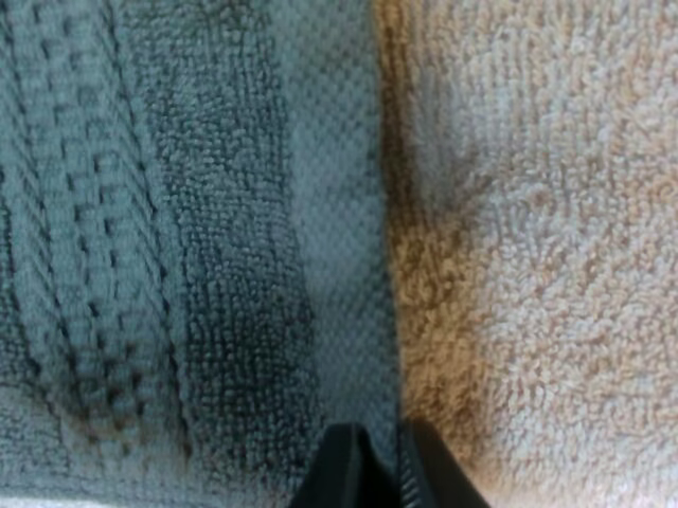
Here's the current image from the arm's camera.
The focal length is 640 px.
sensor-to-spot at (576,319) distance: 12.0 centimeters
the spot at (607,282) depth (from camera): 11.7 centimeters
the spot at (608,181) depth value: 11.1 centimeters
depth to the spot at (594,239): 11.5 centimeters
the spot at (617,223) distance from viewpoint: 11.4 centimeters
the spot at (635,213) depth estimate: 11.3 centimeters
